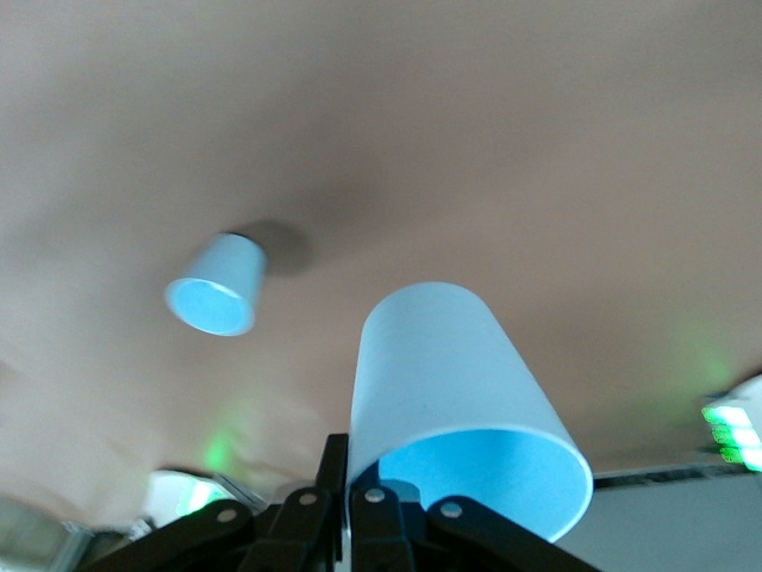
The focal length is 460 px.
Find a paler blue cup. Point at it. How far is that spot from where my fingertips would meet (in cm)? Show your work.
Where the fingertips would meet: pixel (353, 455), depth ~ 16.4 cm
Paler blue cup: pixel (216, 294), depth ~ 43.5 cm
Ahead = object depth - fingertip depth = 43.5 - 16.4 = 27.1 cm
Right of the fingertips ~ -14.8 cm
Down from the fingertips ~ -5.3 cm
Total distance = sqrt(ahead**2 + right**2 + down**2) = sqrt(27.1**2 + (-14.8)**2 + (-5.3)**2) = 31.3 cm
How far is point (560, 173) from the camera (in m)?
0.384
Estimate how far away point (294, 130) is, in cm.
38.1
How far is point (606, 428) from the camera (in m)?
0.651
